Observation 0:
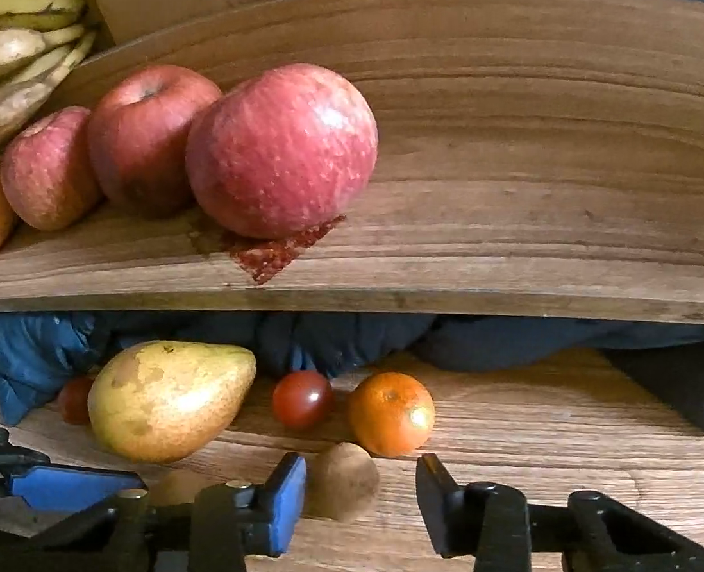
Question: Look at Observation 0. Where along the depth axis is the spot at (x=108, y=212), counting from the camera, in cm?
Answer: 22.2

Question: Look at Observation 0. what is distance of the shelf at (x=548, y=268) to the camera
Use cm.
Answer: 14.3

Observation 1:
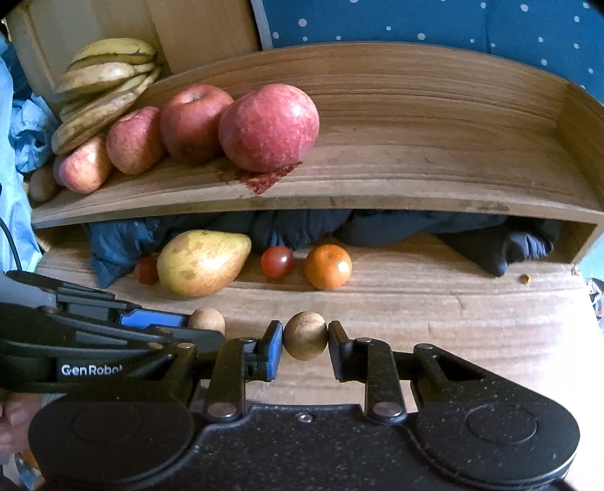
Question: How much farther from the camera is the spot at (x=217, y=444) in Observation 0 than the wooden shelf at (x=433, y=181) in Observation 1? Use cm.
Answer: 3.6

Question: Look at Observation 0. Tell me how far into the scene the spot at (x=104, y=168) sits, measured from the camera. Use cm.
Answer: 18.2

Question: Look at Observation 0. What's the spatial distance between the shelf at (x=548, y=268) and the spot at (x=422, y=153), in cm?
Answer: 7.8

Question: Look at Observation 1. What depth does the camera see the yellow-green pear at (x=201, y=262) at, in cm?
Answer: 18.6

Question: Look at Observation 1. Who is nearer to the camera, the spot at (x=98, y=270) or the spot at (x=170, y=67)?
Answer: spot at (x=170, y=67)

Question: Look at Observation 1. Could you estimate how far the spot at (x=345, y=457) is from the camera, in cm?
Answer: 4.2

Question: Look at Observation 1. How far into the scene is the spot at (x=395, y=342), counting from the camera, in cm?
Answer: 17.4

